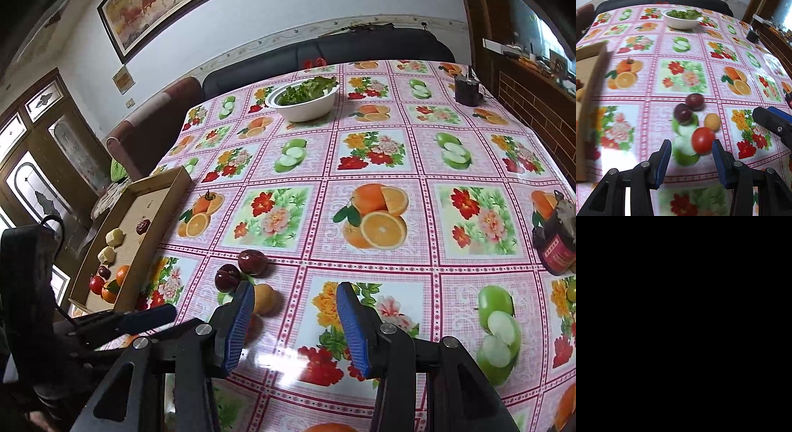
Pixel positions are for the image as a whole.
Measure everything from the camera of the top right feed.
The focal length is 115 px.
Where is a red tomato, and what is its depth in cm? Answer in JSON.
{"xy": [702, 140], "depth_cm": 13.6}
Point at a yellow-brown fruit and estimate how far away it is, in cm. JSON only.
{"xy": [712, 121], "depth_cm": 15.8}
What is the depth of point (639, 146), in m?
0.140
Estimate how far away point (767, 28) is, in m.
0.754
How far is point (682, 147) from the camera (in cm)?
15.3
